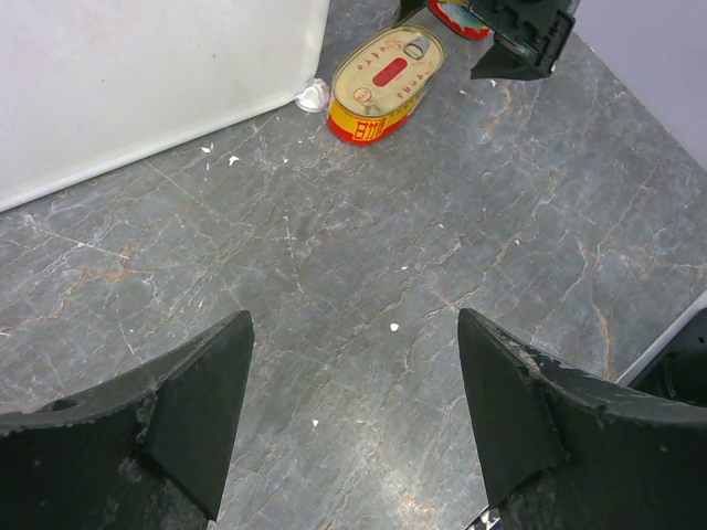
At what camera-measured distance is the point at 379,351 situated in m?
0.346

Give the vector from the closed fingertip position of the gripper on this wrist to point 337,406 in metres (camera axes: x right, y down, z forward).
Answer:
(-0.015, 0.088, 0.173)

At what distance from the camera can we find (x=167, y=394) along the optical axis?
84 mm

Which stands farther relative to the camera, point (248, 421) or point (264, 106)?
point (264, 106)

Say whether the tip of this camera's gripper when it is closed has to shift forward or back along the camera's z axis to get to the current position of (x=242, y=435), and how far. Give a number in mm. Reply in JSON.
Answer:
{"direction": "forward", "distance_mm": 151}

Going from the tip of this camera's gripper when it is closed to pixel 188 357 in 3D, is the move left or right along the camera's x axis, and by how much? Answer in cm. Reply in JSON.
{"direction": "left", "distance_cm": 3.8}

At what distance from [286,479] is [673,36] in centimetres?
65.3

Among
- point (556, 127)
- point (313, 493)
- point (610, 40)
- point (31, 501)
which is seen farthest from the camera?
point (610, 40)

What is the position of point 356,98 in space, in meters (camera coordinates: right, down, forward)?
(-0.004, -0.150, 0.388)

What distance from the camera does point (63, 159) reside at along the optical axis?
1.014 feet

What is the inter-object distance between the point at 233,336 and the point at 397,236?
10.92 inches

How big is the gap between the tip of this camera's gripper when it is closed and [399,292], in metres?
0.224

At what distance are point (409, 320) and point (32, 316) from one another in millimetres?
278

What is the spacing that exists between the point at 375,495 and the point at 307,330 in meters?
0.129

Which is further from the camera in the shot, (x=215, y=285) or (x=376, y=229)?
(x=376, y=229)

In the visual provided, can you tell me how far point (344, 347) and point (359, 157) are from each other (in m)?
0.184

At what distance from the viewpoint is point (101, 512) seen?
0.217 feet

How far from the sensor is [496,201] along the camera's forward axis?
0.433 m

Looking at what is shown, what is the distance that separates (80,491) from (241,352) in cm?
7.5

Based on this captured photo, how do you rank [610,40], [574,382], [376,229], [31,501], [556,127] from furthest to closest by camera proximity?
[610,40]
[556,127]
[376,229]
[574,382]
[31,501]

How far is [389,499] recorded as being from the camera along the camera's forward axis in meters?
0.306

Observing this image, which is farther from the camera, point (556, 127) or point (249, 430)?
point (556, 127)

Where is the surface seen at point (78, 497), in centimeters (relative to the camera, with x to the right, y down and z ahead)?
(-4.0, 3.3, 6.0)

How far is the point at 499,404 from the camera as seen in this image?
0.103 metres

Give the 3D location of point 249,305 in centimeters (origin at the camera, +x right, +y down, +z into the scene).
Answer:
(-8.7, 3.2, 33.6)

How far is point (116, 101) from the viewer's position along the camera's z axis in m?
0.293

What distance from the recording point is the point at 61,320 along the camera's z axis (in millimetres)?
301
